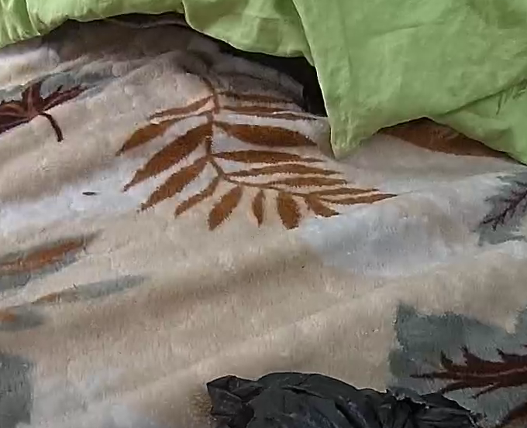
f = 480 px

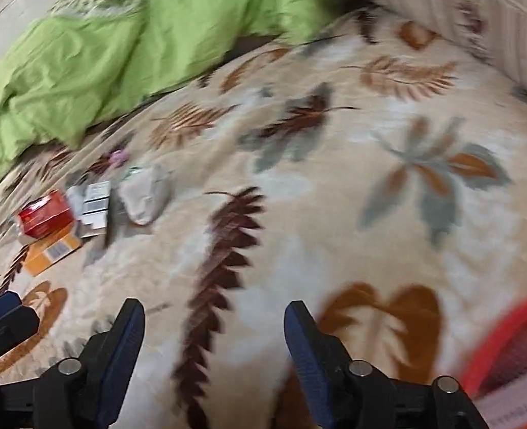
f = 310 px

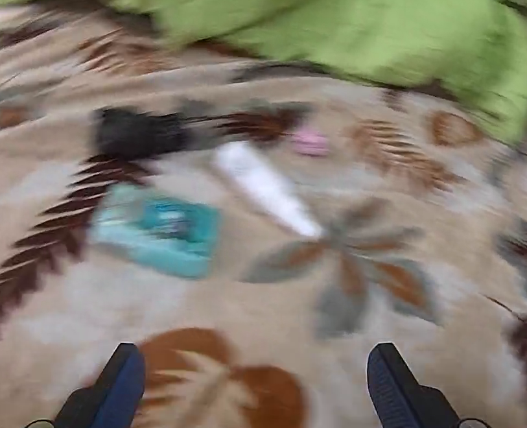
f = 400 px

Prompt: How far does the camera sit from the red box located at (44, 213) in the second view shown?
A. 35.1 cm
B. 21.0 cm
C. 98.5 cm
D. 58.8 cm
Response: A

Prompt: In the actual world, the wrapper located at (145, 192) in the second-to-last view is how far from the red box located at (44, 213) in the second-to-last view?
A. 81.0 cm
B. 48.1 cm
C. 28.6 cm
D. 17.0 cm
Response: D

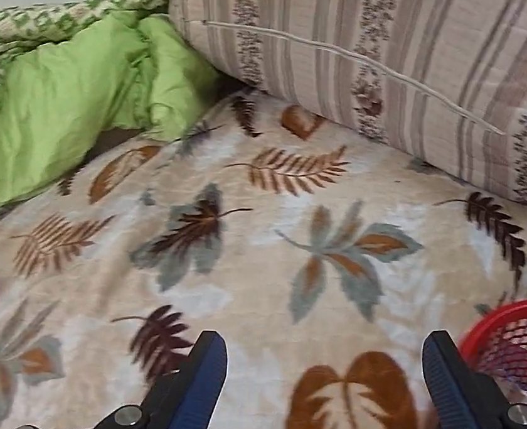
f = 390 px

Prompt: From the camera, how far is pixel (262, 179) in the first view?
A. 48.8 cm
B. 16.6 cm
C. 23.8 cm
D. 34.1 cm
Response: C

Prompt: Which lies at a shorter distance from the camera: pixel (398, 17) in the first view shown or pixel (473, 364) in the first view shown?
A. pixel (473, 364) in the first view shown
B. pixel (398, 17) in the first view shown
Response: A

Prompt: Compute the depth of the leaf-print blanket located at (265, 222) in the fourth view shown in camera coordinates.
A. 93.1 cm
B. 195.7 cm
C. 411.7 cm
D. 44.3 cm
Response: D

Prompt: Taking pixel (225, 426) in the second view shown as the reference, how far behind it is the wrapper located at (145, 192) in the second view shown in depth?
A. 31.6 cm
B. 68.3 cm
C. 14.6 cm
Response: C

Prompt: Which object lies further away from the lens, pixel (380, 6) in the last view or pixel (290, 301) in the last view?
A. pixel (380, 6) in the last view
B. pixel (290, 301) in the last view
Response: A

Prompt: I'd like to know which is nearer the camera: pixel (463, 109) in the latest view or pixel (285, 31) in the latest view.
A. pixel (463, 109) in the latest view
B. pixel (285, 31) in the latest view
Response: A

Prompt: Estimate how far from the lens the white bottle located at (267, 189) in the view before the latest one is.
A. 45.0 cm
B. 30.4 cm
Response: B

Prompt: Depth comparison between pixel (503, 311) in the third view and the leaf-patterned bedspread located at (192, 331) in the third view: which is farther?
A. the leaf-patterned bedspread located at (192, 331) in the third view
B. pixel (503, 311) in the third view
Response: B

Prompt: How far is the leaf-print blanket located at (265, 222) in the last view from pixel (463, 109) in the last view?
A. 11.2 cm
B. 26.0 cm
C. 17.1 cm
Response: B

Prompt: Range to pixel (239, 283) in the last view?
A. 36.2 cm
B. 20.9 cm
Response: A

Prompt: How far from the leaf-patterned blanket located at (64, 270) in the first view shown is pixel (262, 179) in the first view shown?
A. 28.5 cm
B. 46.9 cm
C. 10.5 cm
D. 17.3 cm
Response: C

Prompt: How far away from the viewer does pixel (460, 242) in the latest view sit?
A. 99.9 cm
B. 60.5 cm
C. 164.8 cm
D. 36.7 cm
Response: D

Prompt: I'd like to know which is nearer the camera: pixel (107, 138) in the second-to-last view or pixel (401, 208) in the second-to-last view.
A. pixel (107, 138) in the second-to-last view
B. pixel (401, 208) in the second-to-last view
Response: A

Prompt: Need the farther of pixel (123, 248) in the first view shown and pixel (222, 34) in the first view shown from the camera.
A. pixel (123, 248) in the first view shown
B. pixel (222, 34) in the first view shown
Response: B

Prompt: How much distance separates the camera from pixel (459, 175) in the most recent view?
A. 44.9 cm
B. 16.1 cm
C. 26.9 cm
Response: A

